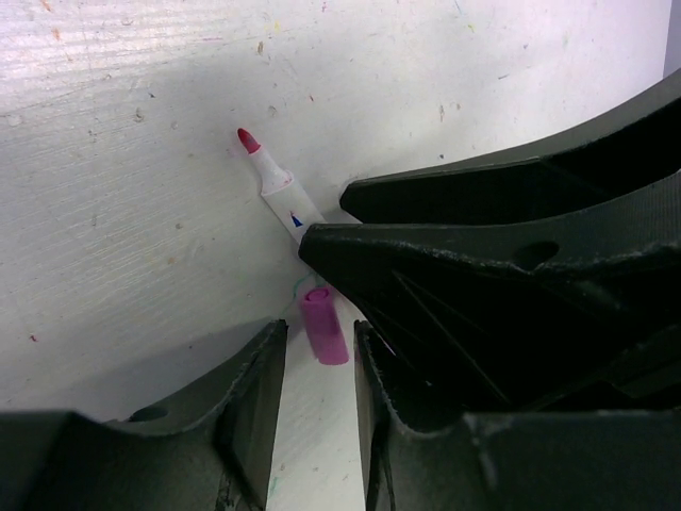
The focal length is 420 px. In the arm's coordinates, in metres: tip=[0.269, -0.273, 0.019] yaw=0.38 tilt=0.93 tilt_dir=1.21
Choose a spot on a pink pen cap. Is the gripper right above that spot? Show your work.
Pink pen cap: at (321, 325)
Where the gripper would land: (307, 320)
Offset right in the image ≈ 0.006 m
Offset up in the image ≈ -0.002 m
Image right, in the arm's axes = (cos(yaw), sin(yaw)) = (cos(0.38), sin(0.38)) = (0.929, 0.371)
Image up, in the arm's axes = (-sin(yaw), cos(yaw)) = (-0.371, 0.929)
Move = offset right × image right + offset up × image up = 0.006 × (0.929, 0.371) + (-0.002) × (-0.371, 0.929) = (0.006, 0.000) m
Target = tip + move = (0.269, -0.273) + (0.006, 0.000) = (0.275, -0.273) m
Length of the move = √(0.006² + 0.000²) = 0.006 m
Lined up (within 0.02 m)? 0.006 < 0.02, so yes
